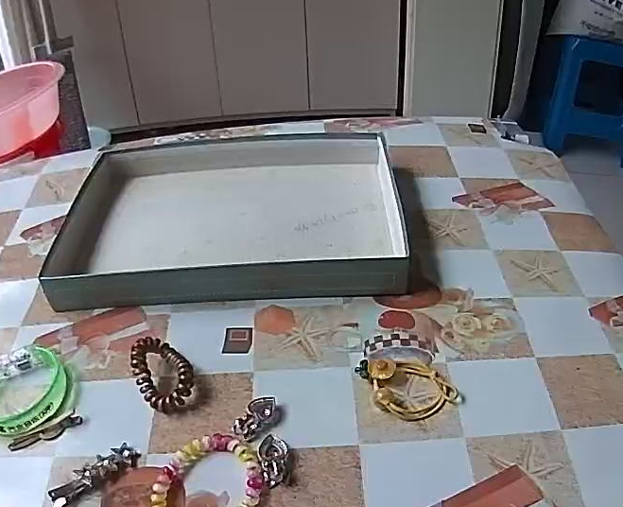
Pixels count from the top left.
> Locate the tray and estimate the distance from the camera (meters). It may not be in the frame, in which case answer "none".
234,287, 0.438 m
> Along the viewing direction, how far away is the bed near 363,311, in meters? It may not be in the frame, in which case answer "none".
none
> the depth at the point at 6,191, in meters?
0.620
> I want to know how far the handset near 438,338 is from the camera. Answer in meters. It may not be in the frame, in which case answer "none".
none
